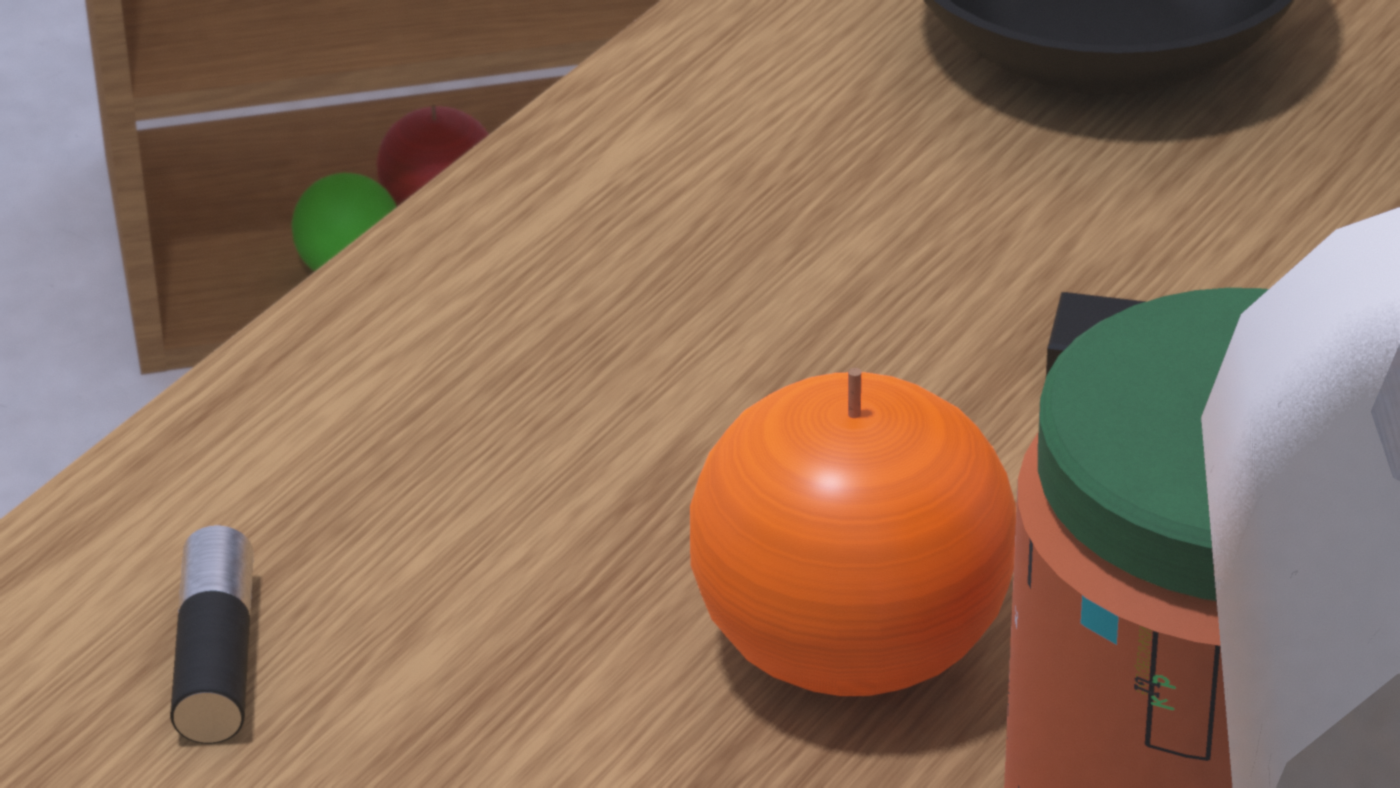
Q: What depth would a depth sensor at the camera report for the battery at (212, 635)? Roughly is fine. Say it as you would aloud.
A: seventy-six centimetres
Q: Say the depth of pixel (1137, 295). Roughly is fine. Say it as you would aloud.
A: eighty-seven centimetres
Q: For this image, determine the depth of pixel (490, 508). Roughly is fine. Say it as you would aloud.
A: eighty-one centimetres
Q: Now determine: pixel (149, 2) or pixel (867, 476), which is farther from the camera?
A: pixel (149, 2)
